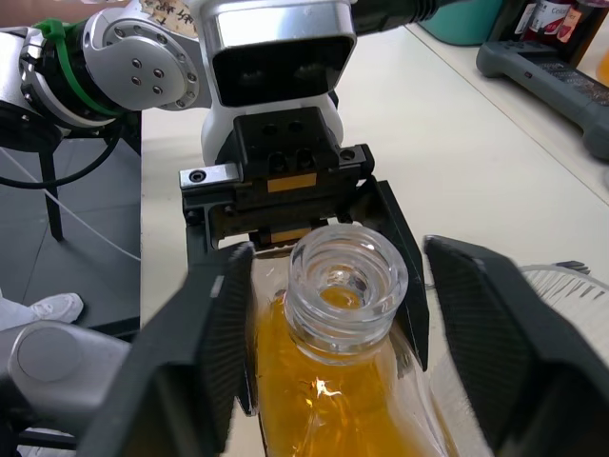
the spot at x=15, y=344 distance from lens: 29 centimetres
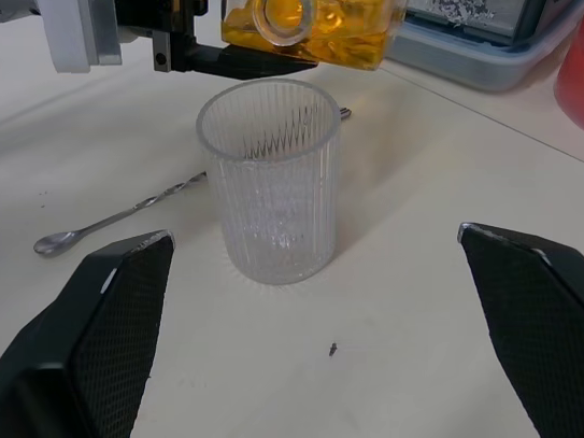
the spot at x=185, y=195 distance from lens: 29 centimetres
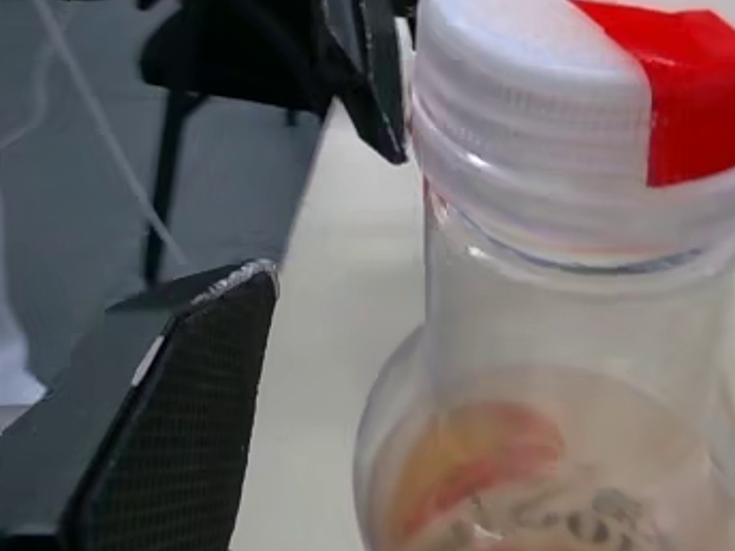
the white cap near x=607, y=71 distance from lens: 6 centimetres
